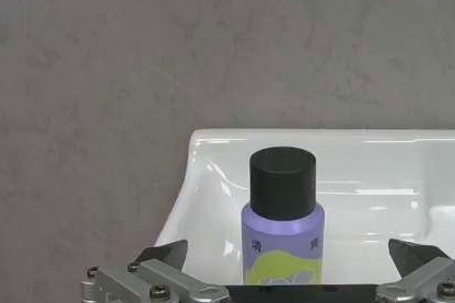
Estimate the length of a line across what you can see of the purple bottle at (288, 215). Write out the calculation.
True span ≈ 4.1 cm
Opposite edges: (242, 215), (324, 215)
Span in the image = 324 - 242 = 82 px
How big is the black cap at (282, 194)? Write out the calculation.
True span ≈ 3.7 cm
Opposite edges: (282, 147), (282, 220)
Span in the image = 220 - 147 = 73 px
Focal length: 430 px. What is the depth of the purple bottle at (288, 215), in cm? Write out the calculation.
Depth = focal length · true span / span in the image = 430 · 4.1 / 82 = 21.5 cm
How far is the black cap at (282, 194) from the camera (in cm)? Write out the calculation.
Depth = focal length · true span / span in the image = 430 · 3.7 / 73 = 21.8 cm
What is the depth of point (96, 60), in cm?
39.5
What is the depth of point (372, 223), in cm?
36.4
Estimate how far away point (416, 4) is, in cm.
36.6
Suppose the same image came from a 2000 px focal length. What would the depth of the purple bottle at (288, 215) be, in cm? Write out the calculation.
Depth = focal length · true span / span in the image = 2000 · 4.1 / 82 = 100.0 cm
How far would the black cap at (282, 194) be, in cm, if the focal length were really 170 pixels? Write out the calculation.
Depth = focal length · true span / span in the image = 170 · 3.7 / 73 = 8.6 cm
